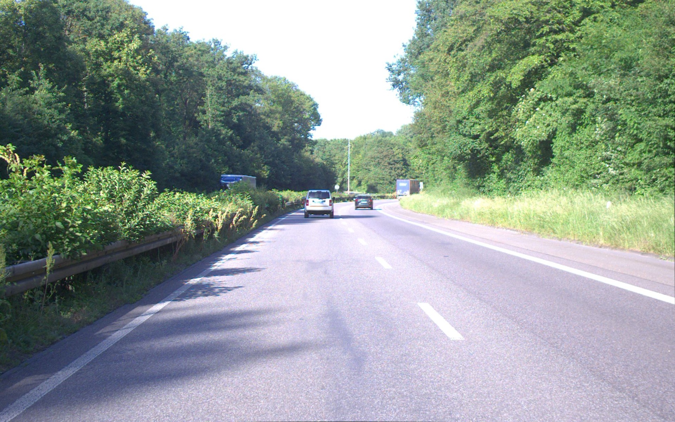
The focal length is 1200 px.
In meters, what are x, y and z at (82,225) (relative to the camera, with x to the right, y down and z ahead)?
(-3.10, 0.23, 14.78)

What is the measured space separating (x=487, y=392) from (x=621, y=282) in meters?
12.0

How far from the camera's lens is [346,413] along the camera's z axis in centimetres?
834

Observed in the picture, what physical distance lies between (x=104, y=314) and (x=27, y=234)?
1.31 metres

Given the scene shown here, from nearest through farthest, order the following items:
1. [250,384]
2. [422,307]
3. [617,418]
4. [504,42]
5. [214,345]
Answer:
[617,418] < [250,384] < [214,345] < [422,307] < [504,42]

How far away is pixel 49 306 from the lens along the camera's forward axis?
12.8m

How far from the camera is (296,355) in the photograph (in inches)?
446

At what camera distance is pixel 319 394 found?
30.0ft

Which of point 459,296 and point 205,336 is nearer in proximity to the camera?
point 205,336

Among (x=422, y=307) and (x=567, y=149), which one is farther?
(x=567, y=149)

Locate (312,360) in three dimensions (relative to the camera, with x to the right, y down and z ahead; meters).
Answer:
(-0.21, 1.39, 10.99)

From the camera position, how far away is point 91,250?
14945 mm

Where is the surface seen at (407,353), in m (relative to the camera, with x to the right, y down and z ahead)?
(0.69, 1.39, 11.51)

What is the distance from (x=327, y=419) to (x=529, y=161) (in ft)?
202

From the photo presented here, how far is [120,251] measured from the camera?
60.3 ft

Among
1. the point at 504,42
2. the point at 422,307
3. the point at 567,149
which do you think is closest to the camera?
the point at 422,307

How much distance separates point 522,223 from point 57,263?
38.1 meters

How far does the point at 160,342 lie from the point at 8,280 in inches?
72.3

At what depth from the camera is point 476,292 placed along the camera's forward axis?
61.5ft

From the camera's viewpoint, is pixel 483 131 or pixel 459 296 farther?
pixel 483 131

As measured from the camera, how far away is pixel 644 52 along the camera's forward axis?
4607cm

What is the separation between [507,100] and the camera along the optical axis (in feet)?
217

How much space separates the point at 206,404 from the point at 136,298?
8.13m
